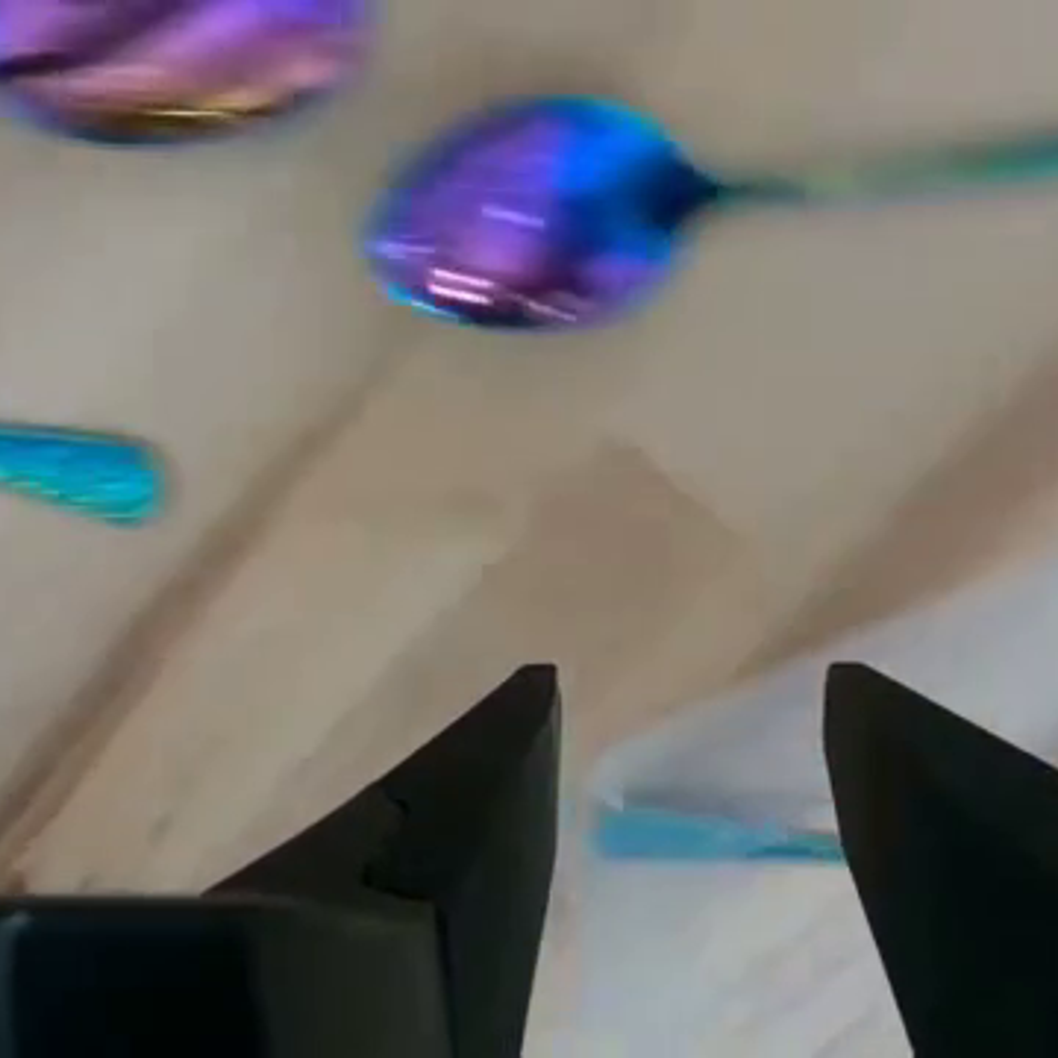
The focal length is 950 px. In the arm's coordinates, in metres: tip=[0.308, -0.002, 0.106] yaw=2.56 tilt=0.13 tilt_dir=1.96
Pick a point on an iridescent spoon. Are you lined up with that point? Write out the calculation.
Iridescent spoon: pixel (521, 236)
Where the gripper would land: (611, 403)
Gap right in the picture ≈ -0.019 m
Gap up in the picture ≈ 0.039 m
Picture right, in the arm's axes = (cos(yaw), sin(yaw)) = (cos(2.56), sin(2.56)) = (-0.836, 0.549)
Picture up, in the arm's axes = (-sin(yaw), cos(yaw)) = (-0.549, -0.836)
Move = gap right × picture right + gap up × picture up = -0.019 × (-0.836, 0.549) + 0.039 × (-0.549, -0.836) = (-0.006, -0.043) m
Target = tip + move = (0.308, -0.002) + (-0.006, -0.043) = (0.302, -0.045) m
Length of the move = √((-0.006)² + (-0.043)²) = 0.043 m
Lined up (within 0.02 m)? 0.043 ≥ 0.02, so no
